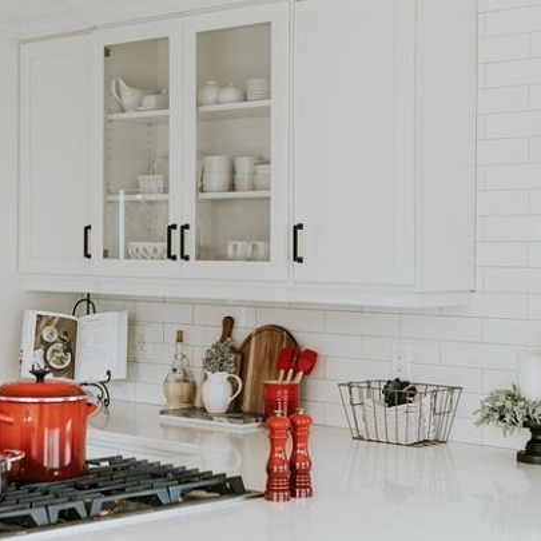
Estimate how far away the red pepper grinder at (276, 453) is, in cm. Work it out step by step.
Endpoints: (278, 415), (278, 501)
Real size ≈ 19.3 cm
Apparent size = 501 - 415 = 86 px
Focal length ≈ 1210 px
Distance = focal length · real size / apparent size = 1210 · 19.3 / 86 = 271.5 cm
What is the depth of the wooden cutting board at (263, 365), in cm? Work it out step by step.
Endpoints: (283, 326), (240, 410)
Real size ≈ 31.3 cm
Apparent size = √((283 - 240)² + (410 - 326)²) = 94 px
Distance = focal length · real size / apparent size = 1210 · 31.3 / 94 = 402.9 cm
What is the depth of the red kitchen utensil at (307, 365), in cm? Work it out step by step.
Endpoints: (310, 349), (299, 383)
Real size ≈ 11.6 cm
Apparent size = √((310 - 299)² + (383 - 349)²) = 36 px
Distance = focal length · real size / apparent size = 1210 · 11.6 / 36 = 389.9 cm
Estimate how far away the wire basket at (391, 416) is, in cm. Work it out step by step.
Endpoints: (337, 385), (460, 398)
Real size ≈ 36.8 cm
Apparent size = √((460 - 337)² + (398 - 385)²) = 124 px
Distance = focal length · real size / apparent size = 1210 · 36.8 / 124 = 359.1 cm
